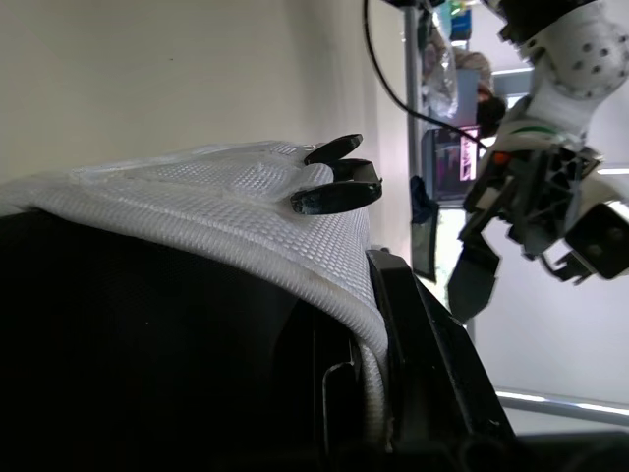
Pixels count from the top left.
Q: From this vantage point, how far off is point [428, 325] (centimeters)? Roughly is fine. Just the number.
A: 6
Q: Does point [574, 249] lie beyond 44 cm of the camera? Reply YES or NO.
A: NO
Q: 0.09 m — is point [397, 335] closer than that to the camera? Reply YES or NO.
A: YES
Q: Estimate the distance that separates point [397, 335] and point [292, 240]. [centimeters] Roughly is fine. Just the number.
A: 2
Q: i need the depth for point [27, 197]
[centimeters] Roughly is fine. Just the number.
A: 7
